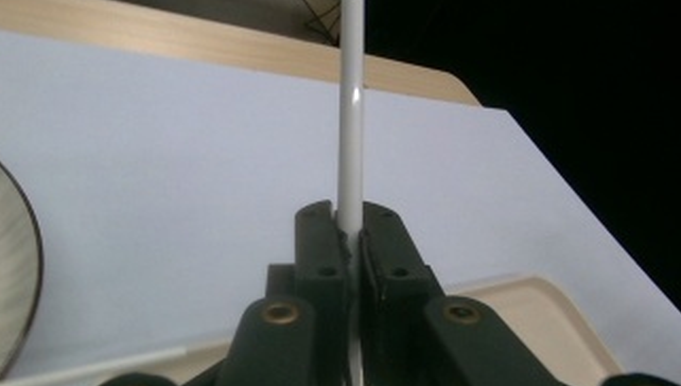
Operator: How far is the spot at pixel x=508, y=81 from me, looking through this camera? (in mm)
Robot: Around 1281 millimetres.
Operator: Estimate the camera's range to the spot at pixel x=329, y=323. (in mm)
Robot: Close to 77 millimetres.
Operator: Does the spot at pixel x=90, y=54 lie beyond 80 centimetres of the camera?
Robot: nope
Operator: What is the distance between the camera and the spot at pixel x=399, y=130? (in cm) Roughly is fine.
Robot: Looks like 47 centimetres.
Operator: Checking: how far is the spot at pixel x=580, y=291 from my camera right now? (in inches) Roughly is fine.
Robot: The depth is 18 inches.
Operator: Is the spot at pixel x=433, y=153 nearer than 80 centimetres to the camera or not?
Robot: yep
